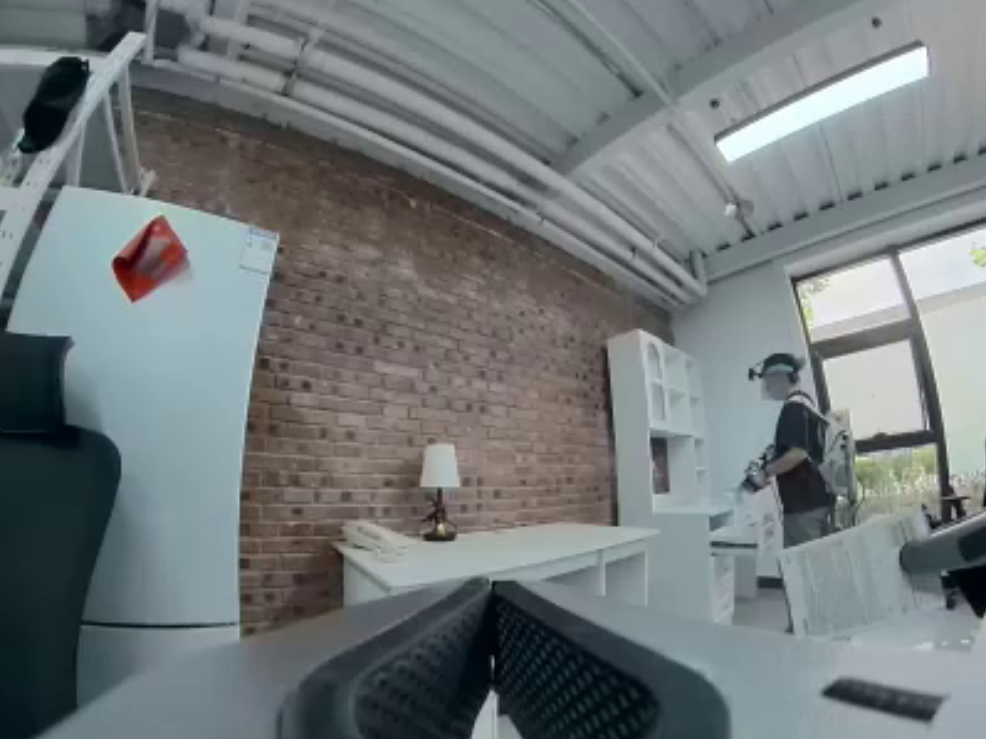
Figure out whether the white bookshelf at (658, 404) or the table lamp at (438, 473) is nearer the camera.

the table lamp

